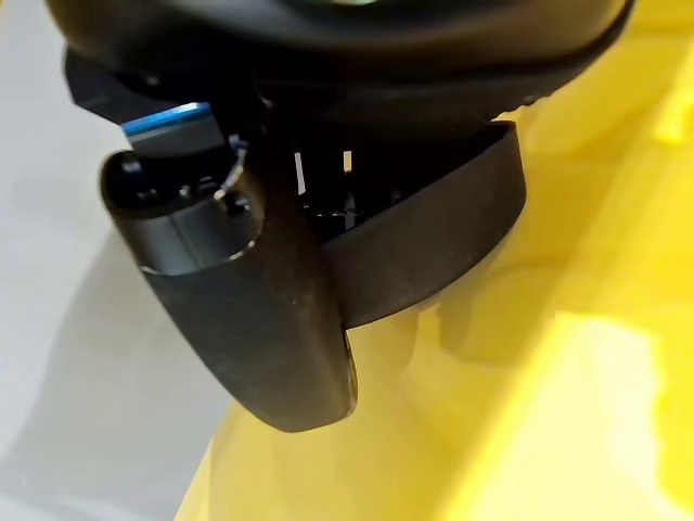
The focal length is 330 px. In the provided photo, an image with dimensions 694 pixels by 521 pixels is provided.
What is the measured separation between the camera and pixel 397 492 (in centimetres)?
14.0

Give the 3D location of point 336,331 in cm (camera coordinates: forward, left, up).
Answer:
(7.6, 0.2, -1.5)

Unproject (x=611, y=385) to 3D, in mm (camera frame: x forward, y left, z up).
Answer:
(92, -74, -33)

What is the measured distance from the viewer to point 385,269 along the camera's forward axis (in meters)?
0.082

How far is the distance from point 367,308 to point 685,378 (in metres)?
0.081

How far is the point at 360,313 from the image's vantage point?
0.278ft

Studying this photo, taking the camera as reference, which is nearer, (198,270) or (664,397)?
(198,270)

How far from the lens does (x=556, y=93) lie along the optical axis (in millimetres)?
147

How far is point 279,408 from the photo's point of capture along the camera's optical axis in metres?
0.080

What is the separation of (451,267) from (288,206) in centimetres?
5.0

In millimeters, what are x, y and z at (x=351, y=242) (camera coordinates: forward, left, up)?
(77, -1, 6)

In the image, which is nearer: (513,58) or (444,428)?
(513,58)

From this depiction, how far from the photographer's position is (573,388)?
99 mm

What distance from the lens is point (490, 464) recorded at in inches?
4.37

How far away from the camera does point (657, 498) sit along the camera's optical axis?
0.075 m

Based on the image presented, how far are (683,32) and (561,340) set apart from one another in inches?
4.48

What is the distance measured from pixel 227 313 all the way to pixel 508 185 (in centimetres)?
8.2

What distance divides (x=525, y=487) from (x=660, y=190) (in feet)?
0.328

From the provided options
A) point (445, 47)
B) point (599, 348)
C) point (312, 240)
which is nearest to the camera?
point (445, 47)

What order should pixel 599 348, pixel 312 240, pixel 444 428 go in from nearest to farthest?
pixel 312 240
pixel 599 348
pixel 444 428

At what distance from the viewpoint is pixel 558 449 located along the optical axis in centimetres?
9.6

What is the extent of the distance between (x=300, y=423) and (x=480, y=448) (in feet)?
0.232
